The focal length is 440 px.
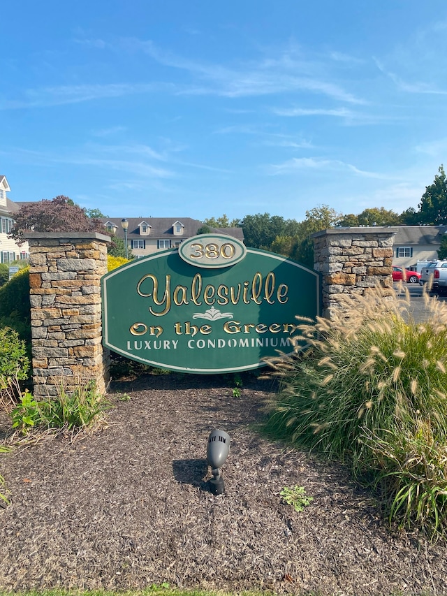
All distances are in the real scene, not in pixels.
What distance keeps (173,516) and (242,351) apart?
3101mm

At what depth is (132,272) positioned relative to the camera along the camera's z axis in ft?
19.7

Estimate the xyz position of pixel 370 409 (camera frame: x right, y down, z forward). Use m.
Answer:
(1.30, 0.99, 3.86)

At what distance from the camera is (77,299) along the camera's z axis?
5500 mm

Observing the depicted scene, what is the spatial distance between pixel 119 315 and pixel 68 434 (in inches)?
71.8

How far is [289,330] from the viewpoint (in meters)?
6.28

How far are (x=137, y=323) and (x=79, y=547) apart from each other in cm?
332

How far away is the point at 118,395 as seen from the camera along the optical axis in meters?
5.94

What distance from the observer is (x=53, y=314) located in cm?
546

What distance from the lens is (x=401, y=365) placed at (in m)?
4.03

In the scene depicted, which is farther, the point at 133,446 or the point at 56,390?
the point at 56,390

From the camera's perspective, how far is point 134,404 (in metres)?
5.60

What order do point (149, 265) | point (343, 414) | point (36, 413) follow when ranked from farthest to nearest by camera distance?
point (149, 265) → point (36, 413) → point (343, 414)

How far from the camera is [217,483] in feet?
11.5

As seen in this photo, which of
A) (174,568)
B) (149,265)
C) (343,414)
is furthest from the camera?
(149,265)

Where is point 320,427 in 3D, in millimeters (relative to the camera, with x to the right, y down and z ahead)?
(870, 1160, 3891)

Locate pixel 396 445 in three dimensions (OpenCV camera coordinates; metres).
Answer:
(1.36, 1.16, 3.44)

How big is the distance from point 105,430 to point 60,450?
0.55 m

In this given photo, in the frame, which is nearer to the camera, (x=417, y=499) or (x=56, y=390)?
(x=417, y=499)

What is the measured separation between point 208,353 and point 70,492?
2854 millimetres

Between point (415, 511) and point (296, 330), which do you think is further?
point (296, 330)

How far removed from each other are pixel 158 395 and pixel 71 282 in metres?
1.89

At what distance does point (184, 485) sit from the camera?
3.64 metres
